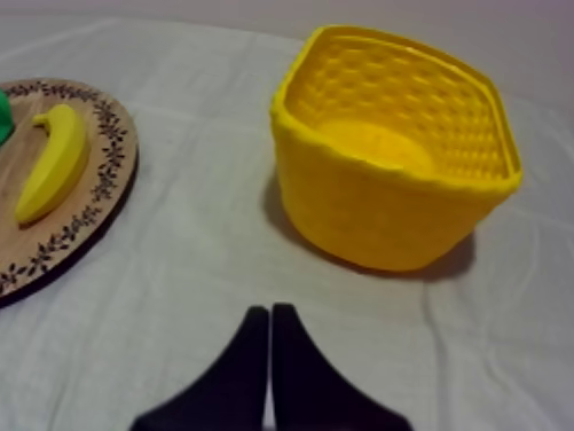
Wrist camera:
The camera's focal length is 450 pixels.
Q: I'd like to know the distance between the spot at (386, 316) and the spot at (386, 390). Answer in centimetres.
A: 5.8
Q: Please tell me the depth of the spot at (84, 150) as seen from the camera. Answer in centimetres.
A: 35.4
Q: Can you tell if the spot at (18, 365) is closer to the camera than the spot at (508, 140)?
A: yes
